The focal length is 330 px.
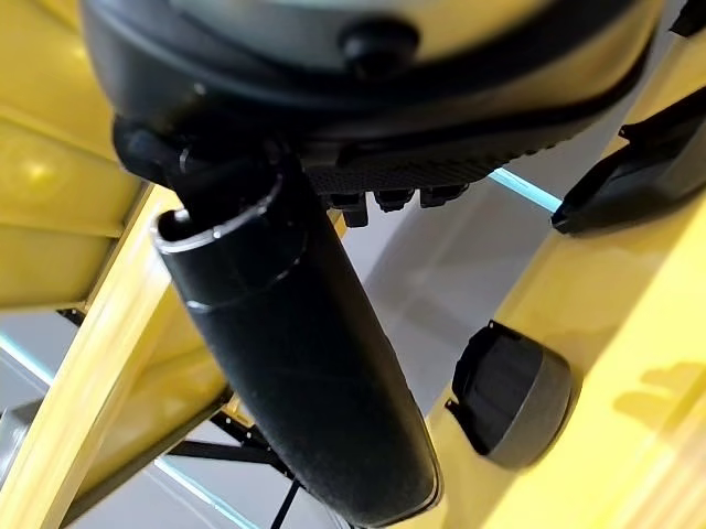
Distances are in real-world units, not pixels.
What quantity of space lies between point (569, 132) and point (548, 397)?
11.46 inches

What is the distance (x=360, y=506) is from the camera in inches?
3.03

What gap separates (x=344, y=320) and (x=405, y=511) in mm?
55

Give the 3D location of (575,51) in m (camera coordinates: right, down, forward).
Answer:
(0.032, -0.031, 0.047)

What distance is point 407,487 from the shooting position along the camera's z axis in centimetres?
7.9

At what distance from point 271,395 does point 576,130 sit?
0.075m

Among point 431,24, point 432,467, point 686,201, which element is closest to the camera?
point 431,24

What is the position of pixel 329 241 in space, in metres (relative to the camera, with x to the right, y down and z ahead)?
(-0.004, -0.006, 0.061)

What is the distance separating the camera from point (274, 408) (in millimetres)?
66

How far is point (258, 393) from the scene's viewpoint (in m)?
0.065

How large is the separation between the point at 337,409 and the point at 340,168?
0.047 metres

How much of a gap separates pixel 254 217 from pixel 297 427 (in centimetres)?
4.3

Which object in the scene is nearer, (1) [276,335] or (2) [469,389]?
(1) [276,335]

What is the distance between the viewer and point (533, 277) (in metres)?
0.521

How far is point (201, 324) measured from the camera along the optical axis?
6.1cm

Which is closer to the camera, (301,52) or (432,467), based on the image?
(301,52)

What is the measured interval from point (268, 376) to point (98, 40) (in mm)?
58

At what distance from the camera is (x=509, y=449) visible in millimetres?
294

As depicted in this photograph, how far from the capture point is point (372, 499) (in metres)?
0.077

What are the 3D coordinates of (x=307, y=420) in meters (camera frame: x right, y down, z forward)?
(-0.008, 0.029, 0.067)

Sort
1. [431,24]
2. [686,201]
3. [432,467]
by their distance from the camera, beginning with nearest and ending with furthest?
1. [431,24]
2. [432,467]
3. [686,201]

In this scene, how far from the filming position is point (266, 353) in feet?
0.201

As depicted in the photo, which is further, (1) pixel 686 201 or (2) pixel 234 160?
(1) pixel 686 201
